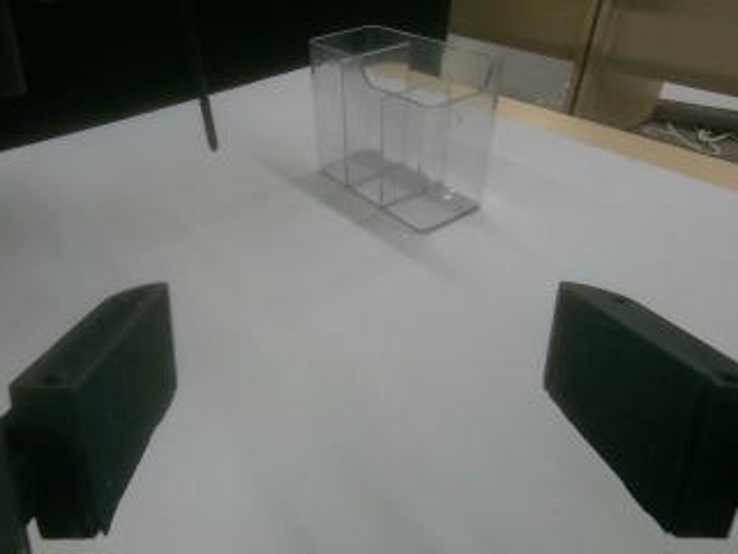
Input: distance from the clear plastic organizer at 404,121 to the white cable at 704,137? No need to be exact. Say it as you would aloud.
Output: Two hundred five centimetres.
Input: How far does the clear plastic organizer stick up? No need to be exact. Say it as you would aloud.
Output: Ten centimetres.
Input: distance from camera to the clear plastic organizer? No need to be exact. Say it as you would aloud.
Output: Thirty centimetres.
